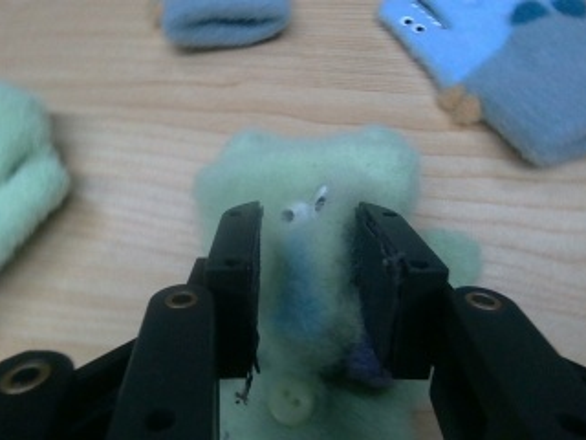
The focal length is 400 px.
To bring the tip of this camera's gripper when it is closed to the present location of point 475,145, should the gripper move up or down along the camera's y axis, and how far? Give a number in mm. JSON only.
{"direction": "up", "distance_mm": 34}

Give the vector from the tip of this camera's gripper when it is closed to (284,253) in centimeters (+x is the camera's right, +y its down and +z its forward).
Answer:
(-0.4, 0.2, -1.7)

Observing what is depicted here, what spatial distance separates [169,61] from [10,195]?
9.4 cm

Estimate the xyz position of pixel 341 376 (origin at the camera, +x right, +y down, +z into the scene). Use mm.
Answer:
(10, 34, 88)

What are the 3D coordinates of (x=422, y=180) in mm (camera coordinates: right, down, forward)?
(46, -14, 146)

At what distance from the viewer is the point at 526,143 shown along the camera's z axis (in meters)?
0.137

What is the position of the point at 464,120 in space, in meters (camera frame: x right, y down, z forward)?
(0.065, -0.038, 0.154)

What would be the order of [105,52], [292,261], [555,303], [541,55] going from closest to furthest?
[292,261] → [555,303] → [541,55] → [105,52]

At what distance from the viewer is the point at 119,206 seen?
14.6 centimetres

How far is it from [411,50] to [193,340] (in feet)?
0.537

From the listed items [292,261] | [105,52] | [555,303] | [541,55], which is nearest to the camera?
[292,261]

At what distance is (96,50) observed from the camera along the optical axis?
0.621ft

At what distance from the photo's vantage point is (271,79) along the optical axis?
6.85 inches

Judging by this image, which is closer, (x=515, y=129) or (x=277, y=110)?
(x=515, y=129)

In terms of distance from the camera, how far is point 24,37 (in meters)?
0.197

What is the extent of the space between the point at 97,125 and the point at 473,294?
0.521ft

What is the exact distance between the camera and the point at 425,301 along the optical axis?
70 millimetres

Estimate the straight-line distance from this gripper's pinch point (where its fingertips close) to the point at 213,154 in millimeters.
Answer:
63

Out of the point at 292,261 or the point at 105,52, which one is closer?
the point at 292,261

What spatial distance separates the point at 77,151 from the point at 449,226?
0.483ft

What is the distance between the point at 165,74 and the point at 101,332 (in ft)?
0.383

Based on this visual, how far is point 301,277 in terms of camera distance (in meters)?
0.092

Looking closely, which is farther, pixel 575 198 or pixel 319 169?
pixel 575 198

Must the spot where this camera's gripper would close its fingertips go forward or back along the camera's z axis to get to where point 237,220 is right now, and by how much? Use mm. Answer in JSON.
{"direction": "back", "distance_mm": 25}

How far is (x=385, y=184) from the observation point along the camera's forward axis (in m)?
0.098

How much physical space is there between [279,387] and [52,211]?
4.52 inches

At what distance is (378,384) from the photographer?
0.088 metres
